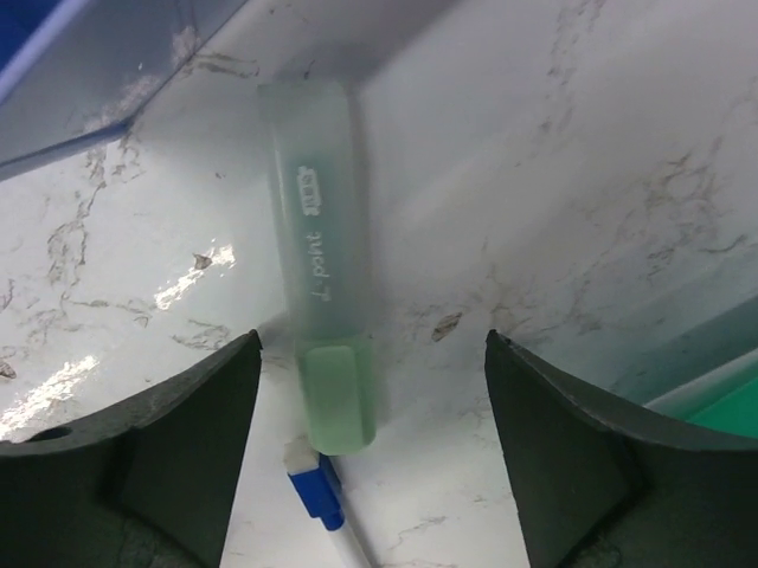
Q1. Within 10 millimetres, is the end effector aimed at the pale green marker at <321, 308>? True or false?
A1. False.

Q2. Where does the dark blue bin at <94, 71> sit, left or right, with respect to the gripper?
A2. left

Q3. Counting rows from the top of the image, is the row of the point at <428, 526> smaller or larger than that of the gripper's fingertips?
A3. Larger.

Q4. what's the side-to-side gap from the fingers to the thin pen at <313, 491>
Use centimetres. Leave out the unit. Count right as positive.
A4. -2.1

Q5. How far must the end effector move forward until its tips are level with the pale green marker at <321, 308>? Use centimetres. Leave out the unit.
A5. 0.6

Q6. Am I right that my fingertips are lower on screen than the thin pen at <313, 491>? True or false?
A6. False.

